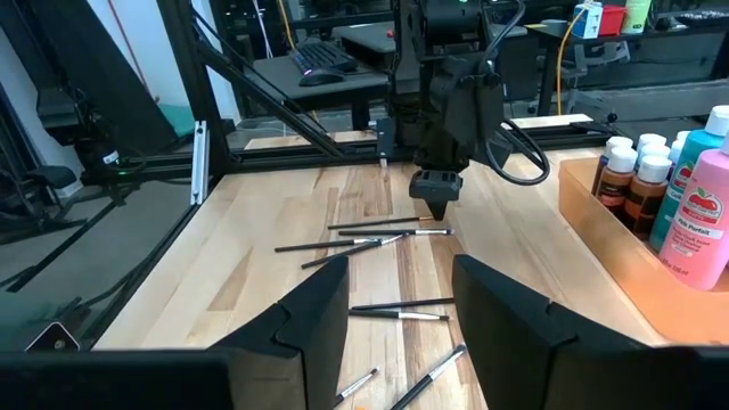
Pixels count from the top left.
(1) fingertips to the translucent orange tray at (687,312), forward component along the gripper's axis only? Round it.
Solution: around 16 centimetres
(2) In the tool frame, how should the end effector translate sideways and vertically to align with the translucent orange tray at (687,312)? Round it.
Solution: 25 centimetres right; 14 centimetres down
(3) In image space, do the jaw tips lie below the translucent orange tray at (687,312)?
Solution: no
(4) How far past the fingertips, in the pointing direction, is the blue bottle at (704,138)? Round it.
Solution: around 26 centimetres
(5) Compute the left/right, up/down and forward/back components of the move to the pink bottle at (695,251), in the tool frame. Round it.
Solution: 30 centimetres right; 11 centimetres down; 21 centimetres forward
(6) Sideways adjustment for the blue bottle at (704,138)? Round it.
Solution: 31 centimetres right
